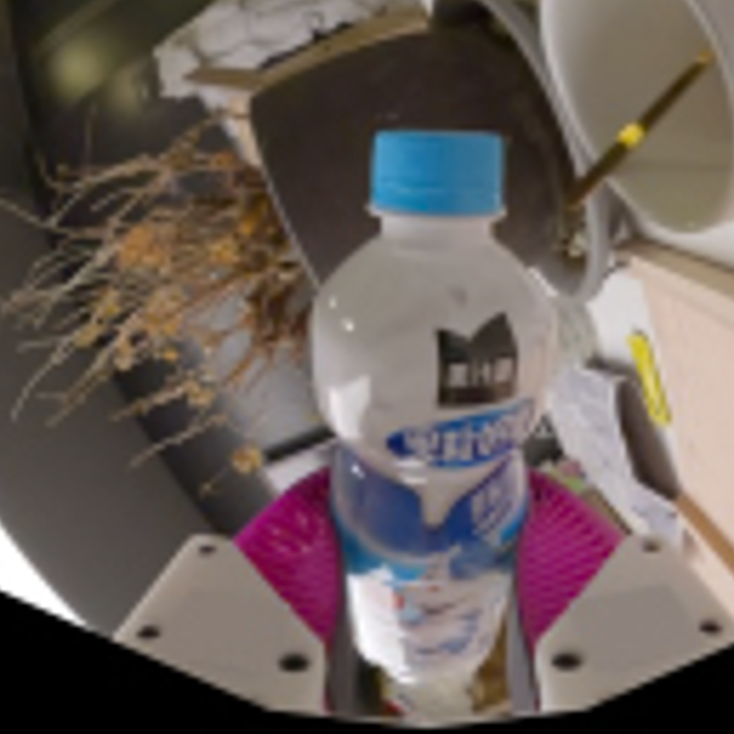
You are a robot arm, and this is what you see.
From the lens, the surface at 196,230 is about 13.4 inches away.
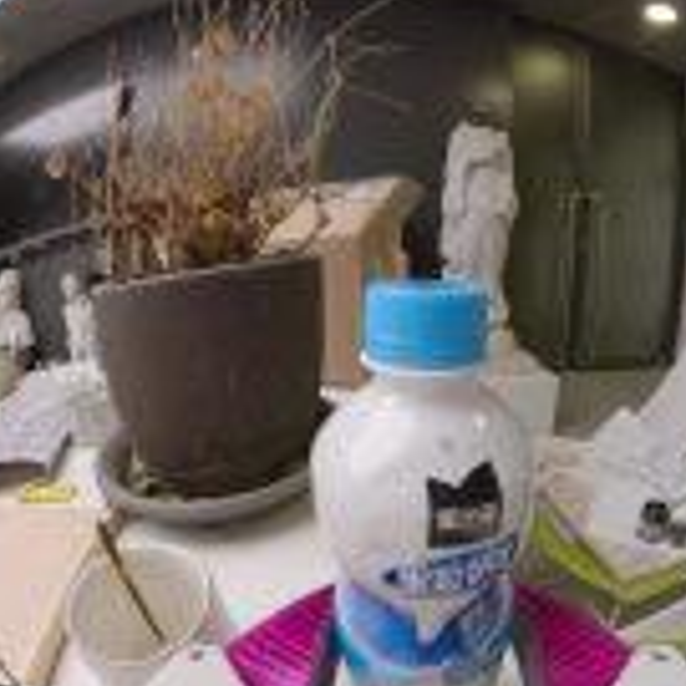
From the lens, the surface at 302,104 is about 90.1 inches away.
